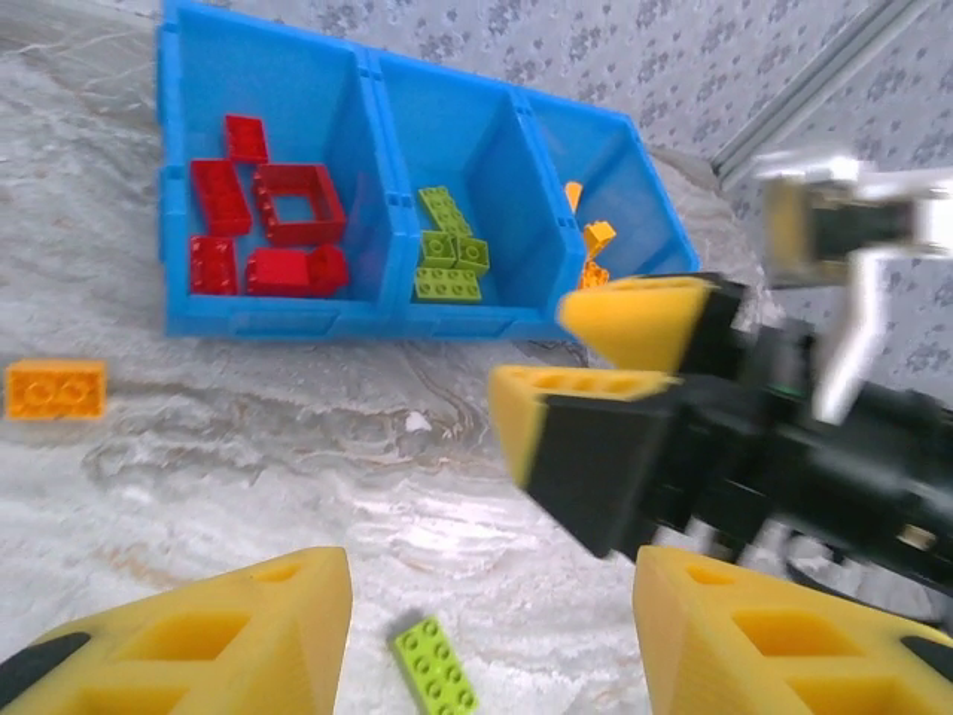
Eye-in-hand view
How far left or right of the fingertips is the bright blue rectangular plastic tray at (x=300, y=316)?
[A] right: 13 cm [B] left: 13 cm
[B] left: 13 cm
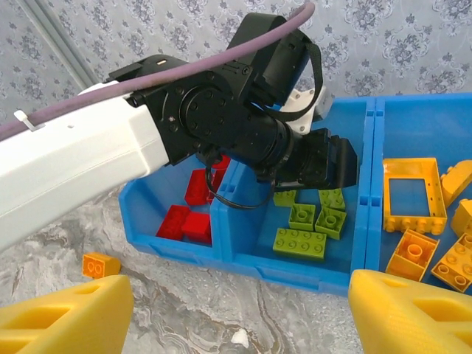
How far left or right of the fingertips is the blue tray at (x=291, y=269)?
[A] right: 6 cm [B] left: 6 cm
[A] right: 6 cm
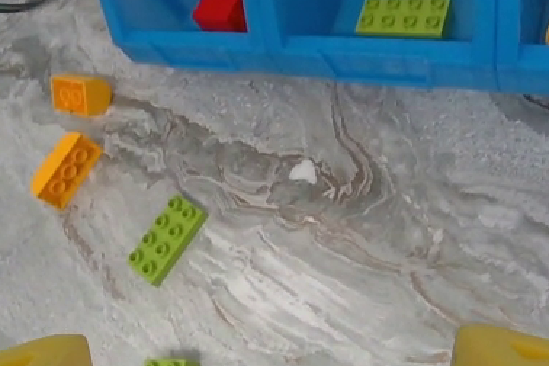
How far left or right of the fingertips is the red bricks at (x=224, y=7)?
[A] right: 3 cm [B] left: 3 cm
[B] left: 3 cm
